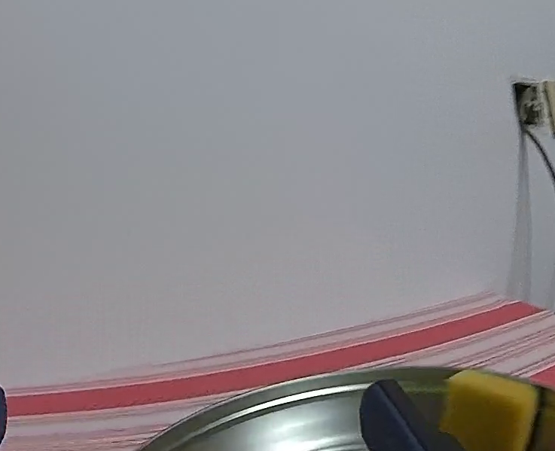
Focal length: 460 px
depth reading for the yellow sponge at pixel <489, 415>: 9.0 inches
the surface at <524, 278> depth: 26.8 inches
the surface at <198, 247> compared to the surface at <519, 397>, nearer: The surface at <519, 397>
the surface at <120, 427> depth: 14.2 inches
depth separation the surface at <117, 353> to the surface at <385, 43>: 3.1 inches
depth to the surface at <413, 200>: 23.3 inches
